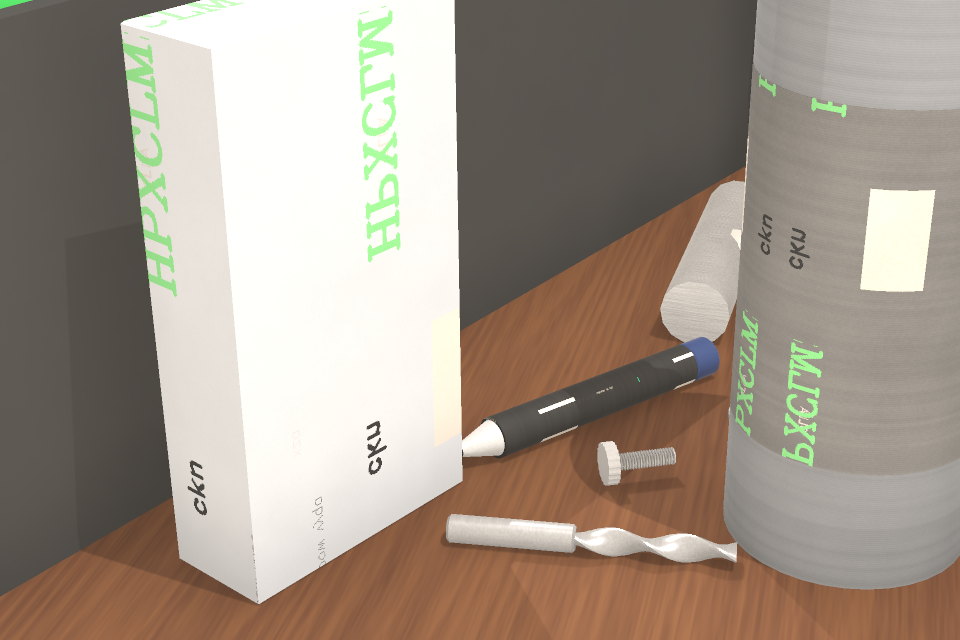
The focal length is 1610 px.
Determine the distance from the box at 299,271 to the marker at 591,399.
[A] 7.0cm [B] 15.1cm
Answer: B
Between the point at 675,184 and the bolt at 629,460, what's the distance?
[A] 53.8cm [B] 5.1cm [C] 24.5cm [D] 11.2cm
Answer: C
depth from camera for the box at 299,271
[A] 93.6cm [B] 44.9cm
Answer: B
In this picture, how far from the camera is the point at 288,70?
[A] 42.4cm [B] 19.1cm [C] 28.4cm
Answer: A
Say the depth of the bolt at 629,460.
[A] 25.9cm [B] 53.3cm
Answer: B
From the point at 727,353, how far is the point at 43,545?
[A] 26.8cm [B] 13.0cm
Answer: A
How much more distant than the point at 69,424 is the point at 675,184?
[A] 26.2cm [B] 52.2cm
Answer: A
